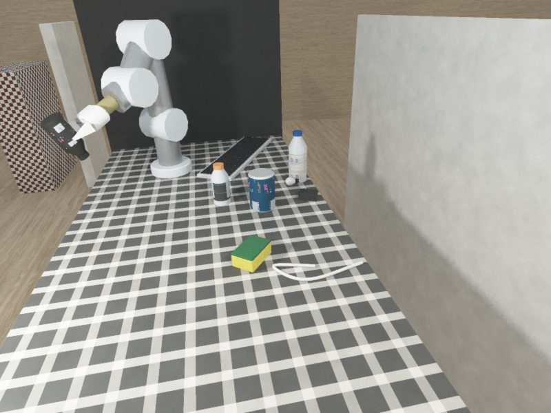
| range to point 145,151 | 155.1cm |
| the can seen at 262,190 camera range | 101.5cm |
| distance from camera to the block seen at 308,195 | 109.8cm |
| the keyboard seen at 237,156 camera distance | 141.0cm |
| viewer distance to point 498,302 | 93.0cm |
